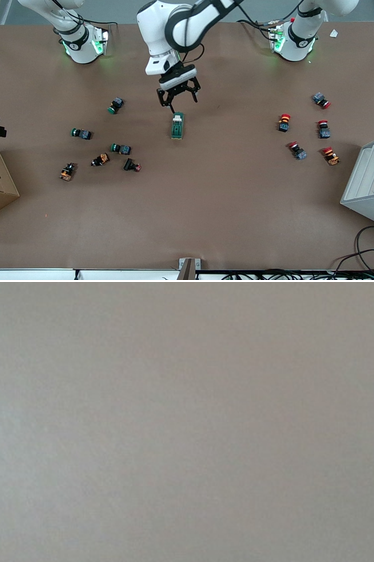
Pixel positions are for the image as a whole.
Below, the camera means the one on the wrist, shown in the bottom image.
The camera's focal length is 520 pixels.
Check which of the spot at pixel (314, 537) and the spot at pixel (361, 301) is farther from the camera. Tell me briefly.
=> Probably the spot at pixel (361, 301).
how far is it the spot at pixel (116, 449) to the spot at pixel (361, 301)
No need to be exact. Tell me briefly.
=> approx 26 cm
Let me check the distance from the spot at pixel (174, 548) to the spot at pixel (330, 442). No need to be exact. Tell me briefly.
=> About 15 cm, straight-line.
